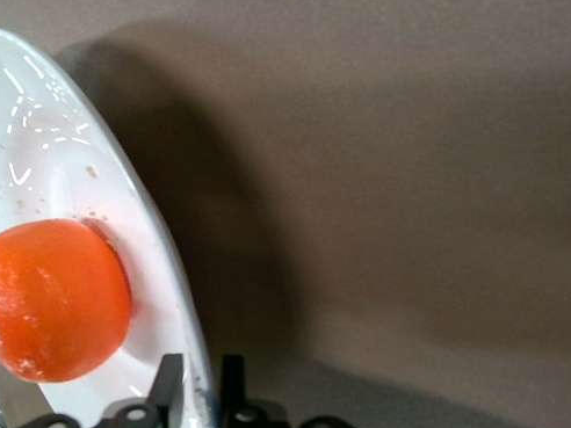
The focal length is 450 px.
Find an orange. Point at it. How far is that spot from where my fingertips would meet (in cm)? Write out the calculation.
Where the fingertips would meet: pixel (203, 383), depth ~ 16.4 cm
Orange: pixel (48, 288), depth ~ 17.1 cm
Forward = object depth - fingertip depth = 17.1 - 16.4 = 0.7 cm
Right of the fingertips ~ -6.0 cm
Down from the fingertips ~ -3.4 cm
Total distance = sqrt(forward**2 + right**2 + down**2) = sqrt(0.7**2 + (-6.0)**2 + (-3.4)**2) = 6.9 cm
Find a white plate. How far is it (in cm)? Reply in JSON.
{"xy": [37, 154], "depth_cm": 21.5}
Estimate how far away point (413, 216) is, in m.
0.110
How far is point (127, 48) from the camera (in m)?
0.166
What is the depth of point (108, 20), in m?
0.169
